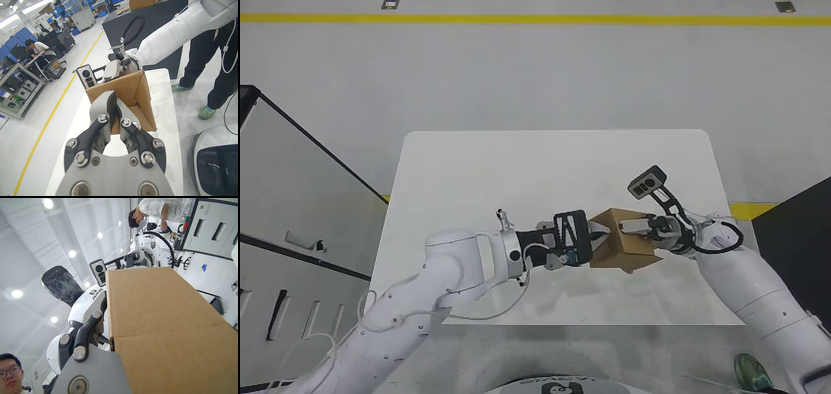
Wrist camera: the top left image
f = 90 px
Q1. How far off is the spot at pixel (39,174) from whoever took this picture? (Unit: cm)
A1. 117.7 cm

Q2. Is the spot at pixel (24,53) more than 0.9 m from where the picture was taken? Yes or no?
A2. yes

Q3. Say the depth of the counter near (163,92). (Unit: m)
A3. 0.458 m

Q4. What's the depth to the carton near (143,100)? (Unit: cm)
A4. 11.5 cm

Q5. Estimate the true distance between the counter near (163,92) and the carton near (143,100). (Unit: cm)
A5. 40.5 cm

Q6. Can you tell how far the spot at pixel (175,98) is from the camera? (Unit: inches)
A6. 42.9 in

